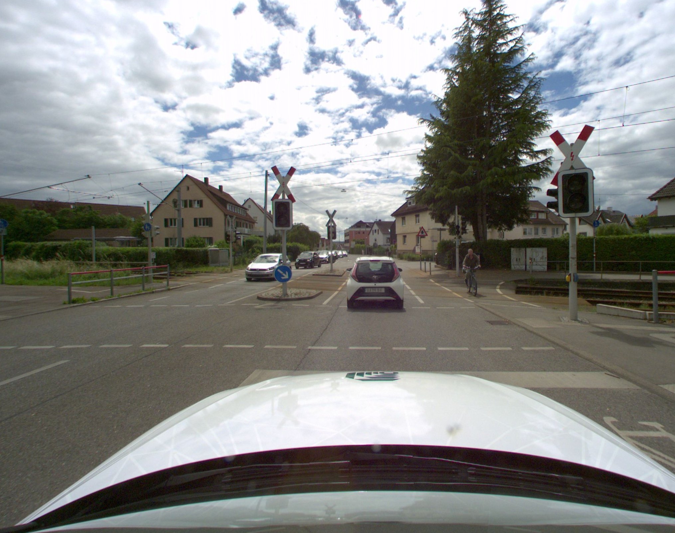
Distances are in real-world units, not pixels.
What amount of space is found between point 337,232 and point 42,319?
1695cm

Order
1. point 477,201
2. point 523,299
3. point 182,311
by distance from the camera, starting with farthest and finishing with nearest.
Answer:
point 477,201, point 523,299, point 182,311

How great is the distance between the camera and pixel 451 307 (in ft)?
29.7

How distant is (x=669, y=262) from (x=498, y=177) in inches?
390

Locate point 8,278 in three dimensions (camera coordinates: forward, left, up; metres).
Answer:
(16.98, 15.50, -0.52)

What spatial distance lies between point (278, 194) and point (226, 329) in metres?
5.44

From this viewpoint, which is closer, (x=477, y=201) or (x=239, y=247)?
(x=477, y=201)

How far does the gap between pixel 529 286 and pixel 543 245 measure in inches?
244

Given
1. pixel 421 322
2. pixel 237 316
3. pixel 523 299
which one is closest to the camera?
pixel 421 322

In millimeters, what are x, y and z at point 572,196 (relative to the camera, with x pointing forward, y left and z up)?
(6294, -4979, 1455)

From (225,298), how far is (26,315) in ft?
16.0

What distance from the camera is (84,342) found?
6289 mm

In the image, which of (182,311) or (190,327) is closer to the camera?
(190,327)

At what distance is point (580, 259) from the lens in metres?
17.5

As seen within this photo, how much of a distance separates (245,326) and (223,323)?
705 mm

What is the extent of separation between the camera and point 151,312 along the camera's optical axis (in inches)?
359

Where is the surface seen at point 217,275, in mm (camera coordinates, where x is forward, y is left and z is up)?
(22777, 7970, -546)

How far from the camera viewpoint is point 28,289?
48.1 ft

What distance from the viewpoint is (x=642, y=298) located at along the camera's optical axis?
431 inches

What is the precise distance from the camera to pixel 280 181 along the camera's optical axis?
1088 cm

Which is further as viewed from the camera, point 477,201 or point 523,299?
point 477,201

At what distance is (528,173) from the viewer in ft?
53.2

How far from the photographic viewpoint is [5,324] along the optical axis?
833cm
